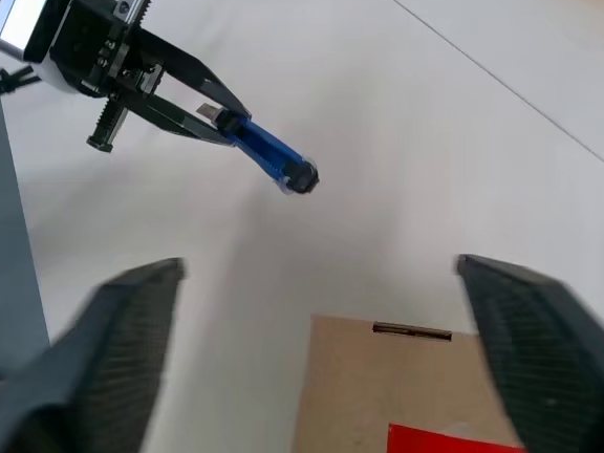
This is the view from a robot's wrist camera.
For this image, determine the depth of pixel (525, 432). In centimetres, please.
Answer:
That's 7.2 centimetres.
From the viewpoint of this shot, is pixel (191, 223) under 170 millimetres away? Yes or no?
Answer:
No.
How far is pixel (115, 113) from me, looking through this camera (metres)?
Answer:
About 0.222 metres.
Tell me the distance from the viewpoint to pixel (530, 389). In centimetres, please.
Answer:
It's roughly 7.1 centimetres from the lens.
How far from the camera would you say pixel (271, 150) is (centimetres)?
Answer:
I'd say 19.8 centimetres.
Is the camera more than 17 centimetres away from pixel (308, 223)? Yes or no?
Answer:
Yes.
